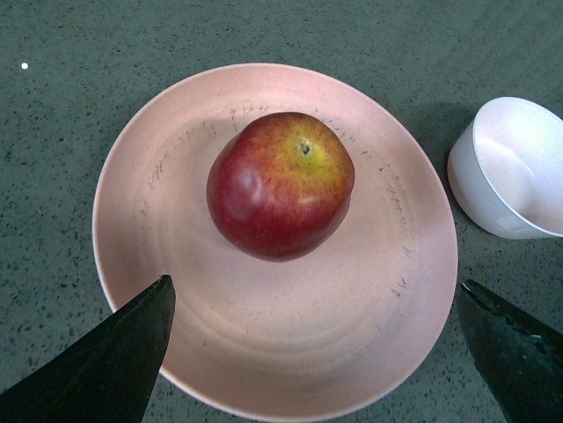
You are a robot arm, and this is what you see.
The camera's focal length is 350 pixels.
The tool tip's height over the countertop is 111 millimetres.
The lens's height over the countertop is 207 millimetres.
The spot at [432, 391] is 0 millimetres above the countertop.
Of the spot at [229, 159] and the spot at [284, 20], the spot at [229, 159] is higher.
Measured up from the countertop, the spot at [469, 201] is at 18 millimetres.
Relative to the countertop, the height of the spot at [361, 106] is 24 millimetres.
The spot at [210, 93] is 17 millimetres above the countertop.
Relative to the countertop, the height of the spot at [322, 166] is 70 millimetres.
